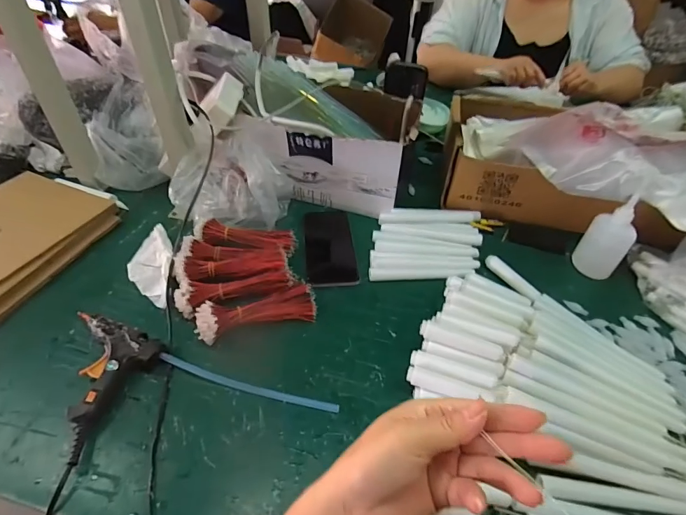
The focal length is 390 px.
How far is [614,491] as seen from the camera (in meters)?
0.372

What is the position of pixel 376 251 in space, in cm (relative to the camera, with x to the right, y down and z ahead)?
(4.9, -0.9, 57.7)

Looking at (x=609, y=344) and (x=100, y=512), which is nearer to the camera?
(x=100, y=512)

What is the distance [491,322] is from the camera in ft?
1.468

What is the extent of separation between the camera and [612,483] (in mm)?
379

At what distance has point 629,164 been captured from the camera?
482 mm

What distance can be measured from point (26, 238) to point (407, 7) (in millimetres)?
2202

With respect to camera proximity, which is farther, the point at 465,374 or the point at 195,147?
the point at 195,147

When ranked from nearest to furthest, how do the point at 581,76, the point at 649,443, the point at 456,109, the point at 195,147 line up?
the point at 649,443 → the point at 195,147 → the point at 456,109 → the point at 581,76

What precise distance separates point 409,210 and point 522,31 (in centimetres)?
73.1

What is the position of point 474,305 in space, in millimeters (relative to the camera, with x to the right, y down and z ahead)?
(155, 57, 464)

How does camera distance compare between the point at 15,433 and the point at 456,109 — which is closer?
the point at 15,433

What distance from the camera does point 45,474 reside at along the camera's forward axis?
0.368 m

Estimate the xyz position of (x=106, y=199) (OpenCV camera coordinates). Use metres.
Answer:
(-0.385, -0.095, 0.638)

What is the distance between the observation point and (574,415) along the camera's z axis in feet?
1.322

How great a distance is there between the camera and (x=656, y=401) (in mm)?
405

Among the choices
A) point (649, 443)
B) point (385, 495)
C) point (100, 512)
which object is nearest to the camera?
point (385, 495)

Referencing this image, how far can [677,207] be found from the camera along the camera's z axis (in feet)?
1.576

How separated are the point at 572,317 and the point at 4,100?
932mm

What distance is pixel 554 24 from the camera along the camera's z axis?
0.992m

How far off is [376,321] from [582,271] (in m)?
0.329

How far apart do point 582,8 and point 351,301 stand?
0.995 metres

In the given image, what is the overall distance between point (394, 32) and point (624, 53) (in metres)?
1.583
